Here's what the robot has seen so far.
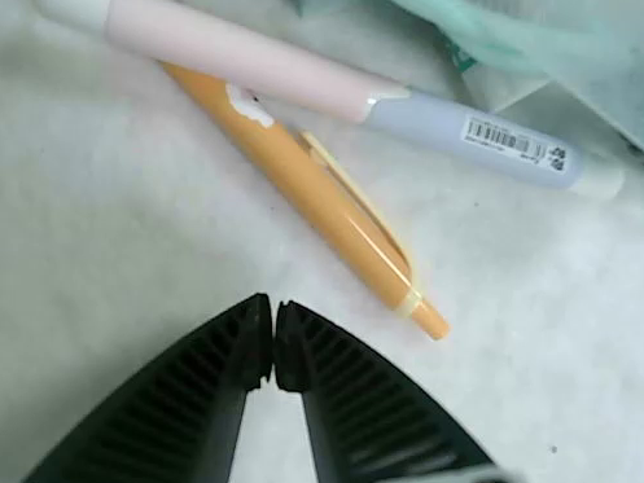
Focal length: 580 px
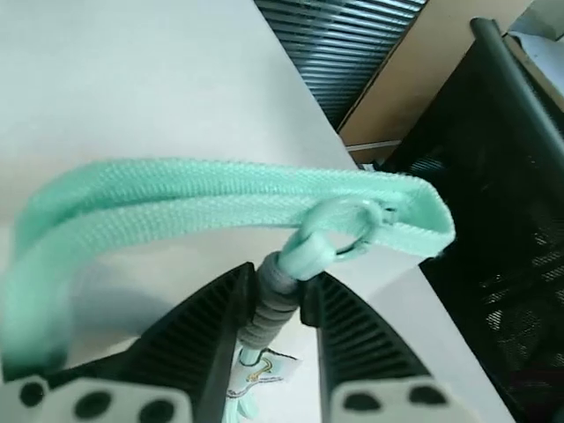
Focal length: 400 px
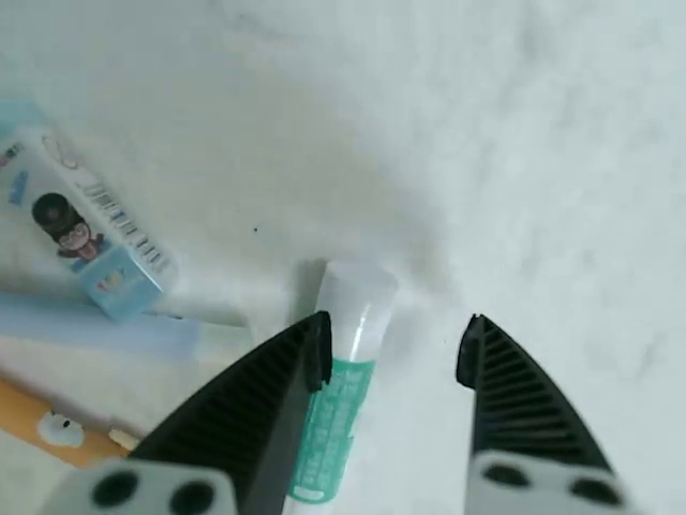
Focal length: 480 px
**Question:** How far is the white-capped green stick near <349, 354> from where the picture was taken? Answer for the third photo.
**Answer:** It's 0.131 m away.

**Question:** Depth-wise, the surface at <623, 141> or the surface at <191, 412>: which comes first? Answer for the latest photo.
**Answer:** Closer: the surface at <191, 412>

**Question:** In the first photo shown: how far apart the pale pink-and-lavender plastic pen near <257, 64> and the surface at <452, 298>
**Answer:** 0.070 m

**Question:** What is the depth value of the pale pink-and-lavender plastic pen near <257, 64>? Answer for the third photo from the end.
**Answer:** I'd say 0.123 m.

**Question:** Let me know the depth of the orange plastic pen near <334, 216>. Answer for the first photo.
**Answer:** It's 0.134 m away.

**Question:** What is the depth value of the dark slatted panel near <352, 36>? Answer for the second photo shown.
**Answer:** I'd estimate 1.036 m.

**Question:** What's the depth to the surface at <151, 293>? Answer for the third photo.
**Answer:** Approximately 0.130 m.

